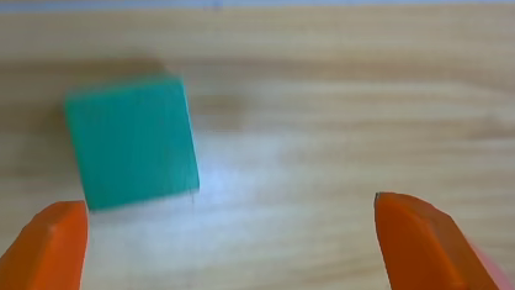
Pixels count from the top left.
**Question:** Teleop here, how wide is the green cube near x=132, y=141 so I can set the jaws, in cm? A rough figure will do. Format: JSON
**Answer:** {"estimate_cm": 4}

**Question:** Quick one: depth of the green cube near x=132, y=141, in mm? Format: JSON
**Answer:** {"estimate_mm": 164}

